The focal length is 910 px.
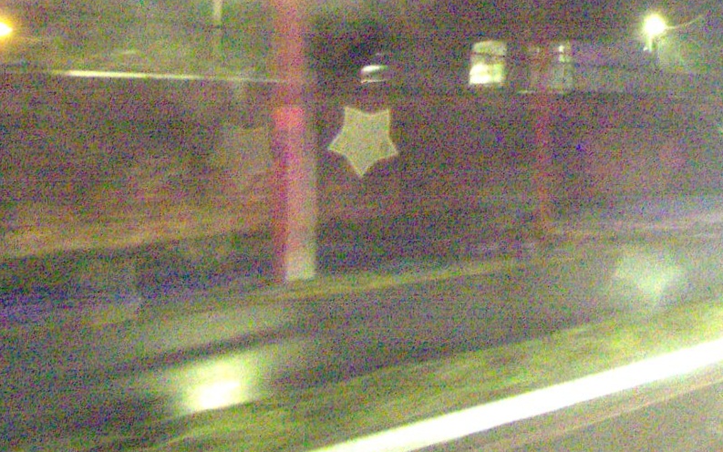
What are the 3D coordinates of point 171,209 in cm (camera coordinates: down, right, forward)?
(-29, -316, 1536)

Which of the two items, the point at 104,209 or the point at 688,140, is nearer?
the point at 104,209

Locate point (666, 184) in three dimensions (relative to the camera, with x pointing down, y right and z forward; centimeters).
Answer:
(-149, 1143, 3350)

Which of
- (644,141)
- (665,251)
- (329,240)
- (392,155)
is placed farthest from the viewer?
(644,141)

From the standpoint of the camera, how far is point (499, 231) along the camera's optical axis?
15617 millimetres

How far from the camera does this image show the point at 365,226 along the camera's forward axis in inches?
694

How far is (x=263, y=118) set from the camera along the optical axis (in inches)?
675

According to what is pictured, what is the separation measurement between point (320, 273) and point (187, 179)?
624cm

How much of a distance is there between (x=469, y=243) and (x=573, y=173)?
586 inches

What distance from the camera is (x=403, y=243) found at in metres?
14.0

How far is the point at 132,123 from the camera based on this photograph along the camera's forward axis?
14.8 metres

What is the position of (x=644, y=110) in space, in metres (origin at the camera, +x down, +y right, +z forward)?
(-4.03, 10.28, 32.29)

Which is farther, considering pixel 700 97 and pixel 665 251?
pixel 700 97

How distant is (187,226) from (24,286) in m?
5.50

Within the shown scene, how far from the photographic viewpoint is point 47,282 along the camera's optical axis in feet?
34.1

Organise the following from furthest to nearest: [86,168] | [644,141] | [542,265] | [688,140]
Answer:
[688,140] → [644,141] → [86,168] → [542,265]

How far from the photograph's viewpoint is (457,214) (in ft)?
65.0

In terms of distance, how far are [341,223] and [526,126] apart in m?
9.01

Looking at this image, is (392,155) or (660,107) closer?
(392,155)

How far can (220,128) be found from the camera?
53.3 feet

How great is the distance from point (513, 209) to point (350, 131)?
488cm

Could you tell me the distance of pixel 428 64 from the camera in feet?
71.7

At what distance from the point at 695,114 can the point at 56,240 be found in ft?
97.3
